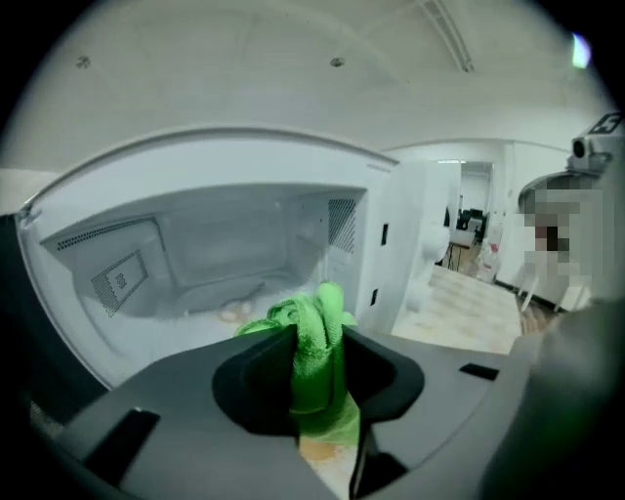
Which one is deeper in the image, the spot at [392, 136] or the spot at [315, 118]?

the spot at [315, 118]

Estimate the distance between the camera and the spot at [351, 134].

3.1 metres

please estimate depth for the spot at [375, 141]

2.8 metres

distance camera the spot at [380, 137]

2.6 metres

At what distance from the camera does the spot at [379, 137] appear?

2.6 metres

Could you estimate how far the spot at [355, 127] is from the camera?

2.9 metres

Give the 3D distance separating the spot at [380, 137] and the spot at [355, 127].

0.7 metres

